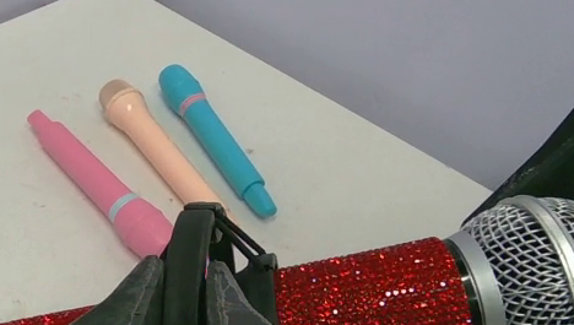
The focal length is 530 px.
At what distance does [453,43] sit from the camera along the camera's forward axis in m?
0.722

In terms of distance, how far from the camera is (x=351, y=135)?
73.0 cm

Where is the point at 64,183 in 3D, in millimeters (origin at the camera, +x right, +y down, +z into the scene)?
(-232, 21, 527)

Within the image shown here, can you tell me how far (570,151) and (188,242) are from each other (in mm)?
125

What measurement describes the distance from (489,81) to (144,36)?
1.526ft

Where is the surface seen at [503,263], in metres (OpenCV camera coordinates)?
(0.059, 0.028, 0.155)

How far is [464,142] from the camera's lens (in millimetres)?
776

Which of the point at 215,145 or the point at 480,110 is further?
the point at 480,110

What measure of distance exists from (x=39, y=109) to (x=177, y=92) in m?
0.163

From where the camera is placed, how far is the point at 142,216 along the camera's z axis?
0.478 metres

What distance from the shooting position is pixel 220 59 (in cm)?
76.9

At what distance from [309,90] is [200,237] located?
65.6 cm

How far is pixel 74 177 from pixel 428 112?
49.0 centimetres

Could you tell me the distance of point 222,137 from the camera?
60.3 centimetres

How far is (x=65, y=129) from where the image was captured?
54.5 centimetres

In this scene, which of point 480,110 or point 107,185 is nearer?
point 107,185

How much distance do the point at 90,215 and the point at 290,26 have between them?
1.440ft

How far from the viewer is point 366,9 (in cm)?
74.9

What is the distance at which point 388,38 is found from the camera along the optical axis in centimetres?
75.4

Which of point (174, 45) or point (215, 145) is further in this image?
point (174, 45)

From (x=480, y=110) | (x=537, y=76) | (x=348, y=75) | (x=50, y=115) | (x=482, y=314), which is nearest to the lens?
(x=482, y=314)

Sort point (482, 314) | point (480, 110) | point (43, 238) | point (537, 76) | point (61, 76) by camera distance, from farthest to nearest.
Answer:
point (480, 110) > point (537, 76) > point (61, 76) > point (43, 238) > point (482, 314)

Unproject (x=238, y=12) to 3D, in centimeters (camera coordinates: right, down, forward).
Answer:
(-7.8, -22.9, 83.7)
